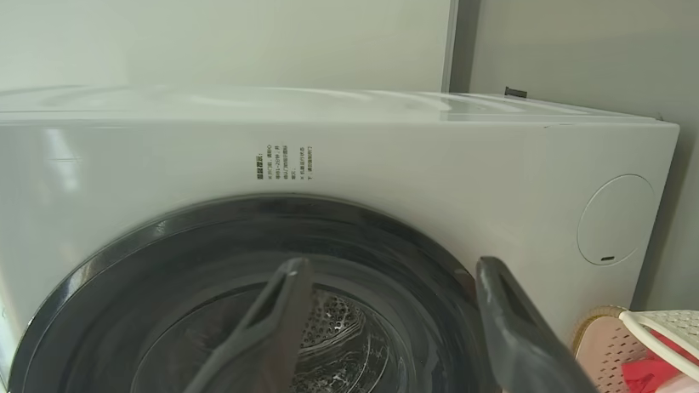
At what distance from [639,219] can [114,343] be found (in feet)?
1.898

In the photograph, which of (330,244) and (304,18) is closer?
(330,244)

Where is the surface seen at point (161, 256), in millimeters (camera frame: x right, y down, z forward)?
(-162, 54, 388)

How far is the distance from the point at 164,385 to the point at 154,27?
2.278 ft

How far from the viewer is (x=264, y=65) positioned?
3.086 ft

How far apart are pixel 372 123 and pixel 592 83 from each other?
41.4 cm

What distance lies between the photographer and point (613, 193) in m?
0.445

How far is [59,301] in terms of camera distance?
0.379m

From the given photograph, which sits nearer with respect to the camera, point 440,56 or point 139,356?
point 139,356

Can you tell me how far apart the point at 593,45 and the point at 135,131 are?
0.613 metres

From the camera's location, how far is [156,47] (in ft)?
2.956

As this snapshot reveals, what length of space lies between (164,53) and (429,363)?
782 mm

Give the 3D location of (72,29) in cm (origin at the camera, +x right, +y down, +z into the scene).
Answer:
(-49.6, -29.7, 87.0)

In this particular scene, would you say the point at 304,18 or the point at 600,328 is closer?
the point at 600,328

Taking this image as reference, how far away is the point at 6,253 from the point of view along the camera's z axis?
0.382 m

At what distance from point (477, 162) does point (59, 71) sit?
0.833 meters

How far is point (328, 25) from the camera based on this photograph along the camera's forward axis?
0.937 m

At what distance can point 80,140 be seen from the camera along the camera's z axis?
369 millimetres

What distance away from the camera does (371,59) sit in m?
0.966

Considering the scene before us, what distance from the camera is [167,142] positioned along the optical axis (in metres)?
0.378

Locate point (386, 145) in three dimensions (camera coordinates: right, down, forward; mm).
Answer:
(35, -47, 403)
